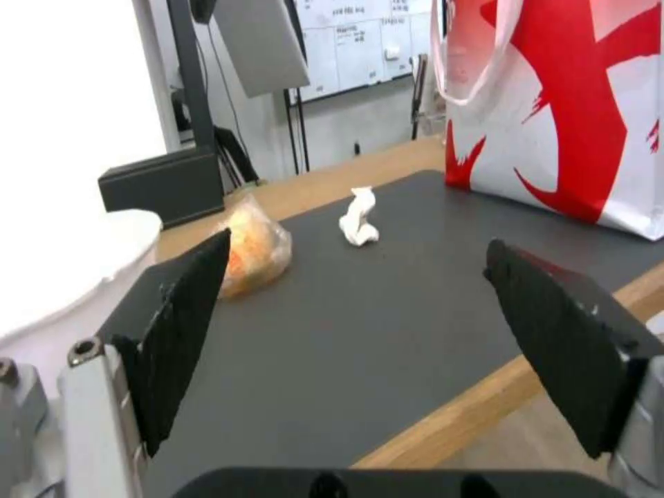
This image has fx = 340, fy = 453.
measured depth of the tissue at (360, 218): 16.7 inches
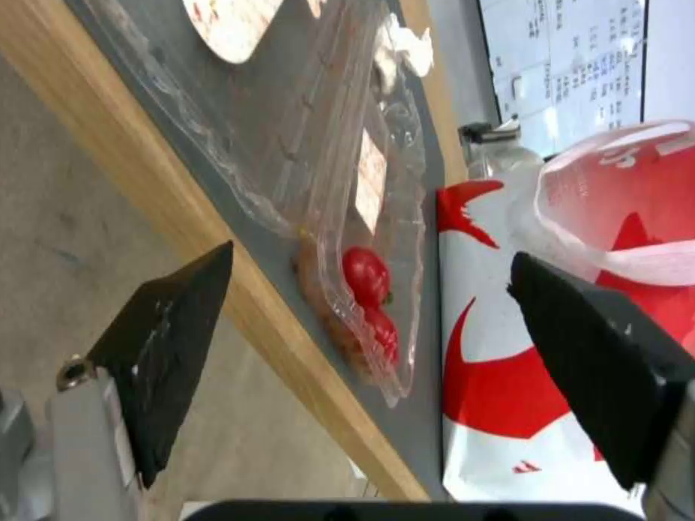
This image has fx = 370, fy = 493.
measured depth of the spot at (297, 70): 7.9 inches
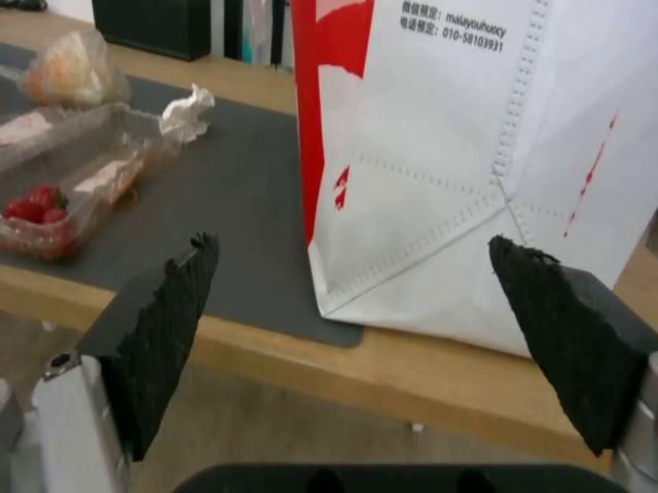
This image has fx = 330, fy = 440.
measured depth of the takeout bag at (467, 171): 8.1 inches
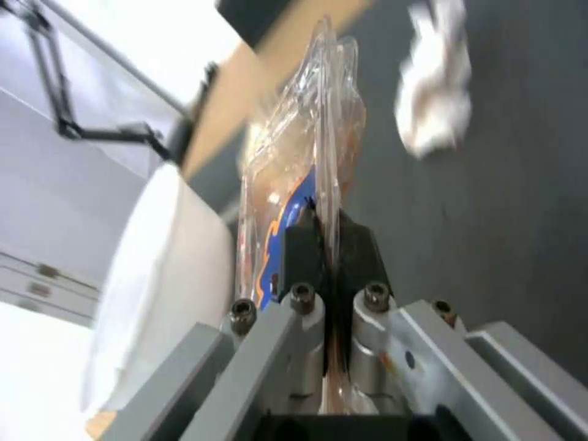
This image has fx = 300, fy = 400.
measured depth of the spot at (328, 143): 4.9 inches
